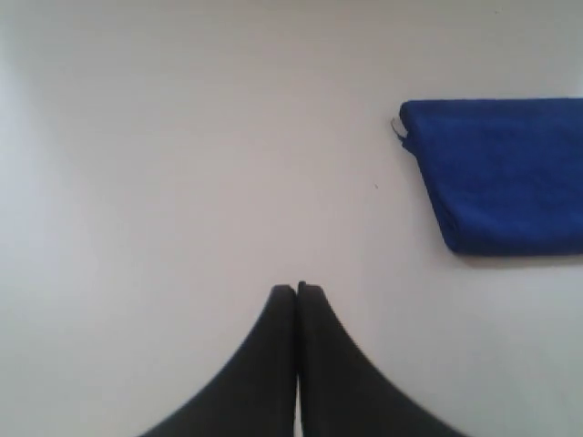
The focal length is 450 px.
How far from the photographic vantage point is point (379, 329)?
0.315 metres

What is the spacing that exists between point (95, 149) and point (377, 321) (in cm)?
29.6

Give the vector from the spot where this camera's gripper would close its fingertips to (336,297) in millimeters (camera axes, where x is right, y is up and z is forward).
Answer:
(33, -41, 211)

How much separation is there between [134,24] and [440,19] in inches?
16.33

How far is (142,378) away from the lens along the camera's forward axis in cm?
28.4

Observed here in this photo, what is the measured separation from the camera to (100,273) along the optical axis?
333mm

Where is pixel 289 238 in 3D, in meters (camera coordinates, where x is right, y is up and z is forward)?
(0.000, -0.032, 0.364)

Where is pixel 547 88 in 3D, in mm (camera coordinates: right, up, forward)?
(300, 127, 526)

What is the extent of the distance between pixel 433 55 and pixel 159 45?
1.112ft

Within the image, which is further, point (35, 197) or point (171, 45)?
point (171, 45)

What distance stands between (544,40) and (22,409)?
2.265 feet

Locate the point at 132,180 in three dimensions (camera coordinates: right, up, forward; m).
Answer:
(-0.139, 0.015, 0.397)

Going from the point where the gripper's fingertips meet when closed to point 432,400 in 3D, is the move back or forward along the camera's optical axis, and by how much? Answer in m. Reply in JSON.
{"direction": "forward", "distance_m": 0.165}

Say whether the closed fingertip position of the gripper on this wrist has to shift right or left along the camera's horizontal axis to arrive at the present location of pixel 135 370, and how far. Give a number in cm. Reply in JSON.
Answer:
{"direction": "left", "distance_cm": 10.0}

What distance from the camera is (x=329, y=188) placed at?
40.4 cm

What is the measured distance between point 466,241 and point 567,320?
86 millimetres

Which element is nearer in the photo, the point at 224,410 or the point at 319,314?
the point at 224,410

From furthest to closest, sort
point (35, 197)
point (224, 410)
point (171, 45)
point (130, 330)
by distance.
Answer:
point (171, 45)
point (35, 197)
point (130, 330)
point (224, 410)

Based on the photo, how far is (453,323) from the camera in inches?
12.66

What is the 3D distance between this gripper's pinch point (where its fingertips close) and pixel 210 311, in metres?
0.211

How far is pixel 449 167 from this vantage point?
409mm

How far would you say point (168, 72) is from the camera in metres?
0.513

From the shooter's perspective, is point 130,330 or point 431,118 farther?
point 431,118

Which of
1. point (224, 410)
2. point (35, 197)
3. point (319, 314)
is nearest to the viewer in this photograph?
point (224, 410)

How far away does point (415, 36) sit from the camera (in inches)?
23.57

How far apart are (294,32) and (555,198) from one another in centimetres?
37.1

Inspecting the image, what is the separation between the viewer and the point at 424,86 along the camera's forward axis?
521 mm
